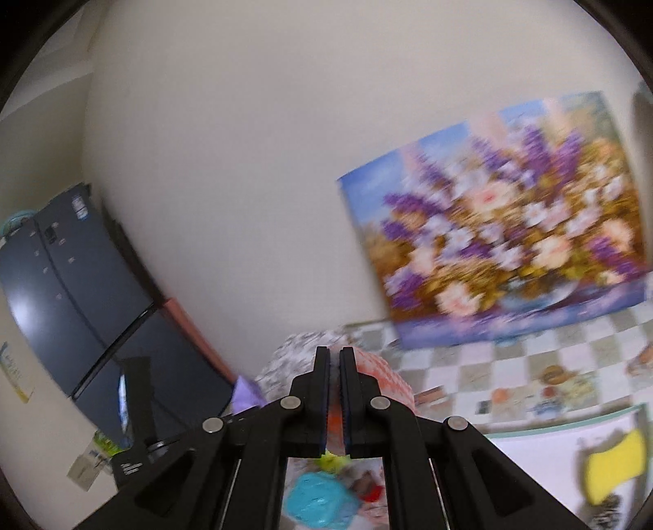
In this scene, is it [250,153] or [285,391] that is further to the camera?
[285,391]

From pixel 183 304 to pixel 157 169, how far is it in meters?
0.837

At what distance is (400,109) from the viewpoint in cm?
36.0

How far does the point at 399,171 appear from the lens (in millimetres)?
409

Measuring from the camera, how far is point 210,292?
106.4 centimetres

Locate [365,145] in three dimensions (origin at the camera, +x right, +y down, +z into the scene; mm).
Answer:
(67, -282, 436)

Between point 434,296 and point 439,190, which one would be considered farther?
point 434,296

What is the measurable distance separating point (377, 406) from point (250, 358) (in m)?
1.325

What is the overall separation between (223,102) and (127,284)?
121.9 centimetres

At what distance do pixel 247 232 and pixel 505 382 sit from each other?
76.0 centimetres

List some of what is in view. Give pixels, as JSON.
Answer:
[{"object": "yellow-green cloth", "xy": [614, 467]}, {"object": "dark fridge", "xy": [61, 294]}, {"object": "white tray", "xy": [543, 449]}, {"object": "pink-and-white striped cloth", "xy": [391, 383]}]

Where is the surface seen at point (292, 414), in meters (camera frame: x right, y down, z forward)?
(-0.012, 0.040, 0.072)

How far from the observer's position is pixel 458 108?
1.016 ft

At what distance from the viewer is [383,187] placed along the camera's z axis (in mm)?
437

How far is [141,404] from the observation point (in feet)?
0.457

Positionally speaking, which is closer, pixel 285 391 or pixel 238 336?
pixel 285 391

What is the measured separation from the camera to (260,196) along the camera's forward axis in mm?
628

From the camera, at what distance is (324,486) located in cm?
26.7
